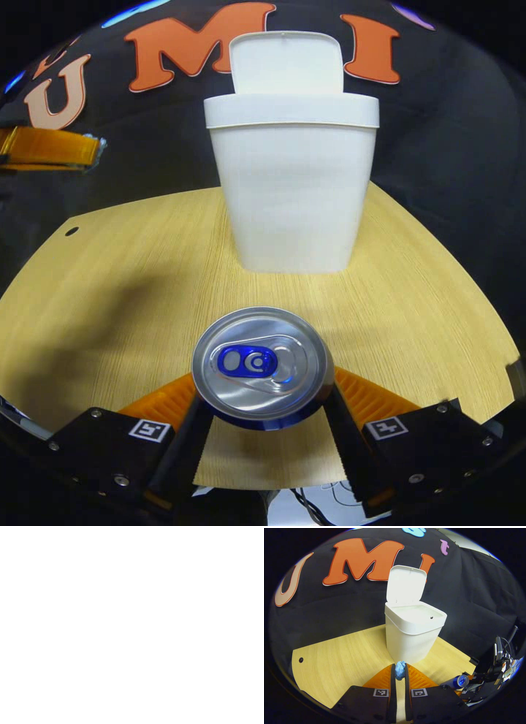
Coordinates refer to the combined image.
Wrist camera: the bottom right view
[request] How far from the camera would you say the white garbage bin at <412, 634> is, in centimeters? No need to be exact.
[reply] 23 cm from the camera.
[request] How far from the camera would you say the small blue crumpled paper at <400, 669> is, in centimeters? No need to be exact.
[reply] 12 cm from the camera.
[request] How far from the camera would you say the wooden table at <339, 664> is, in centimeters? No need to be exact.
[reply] 32 cm from the camera.
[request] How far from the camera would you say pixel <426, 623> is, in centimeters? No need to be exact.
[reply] 23 cm from the camera.
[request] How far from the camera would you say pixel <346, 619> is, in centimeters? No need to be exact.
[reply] 41 cm from the camera.
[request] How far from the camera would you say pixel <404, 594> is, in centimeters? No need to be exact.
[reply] 37 cm from the camera.
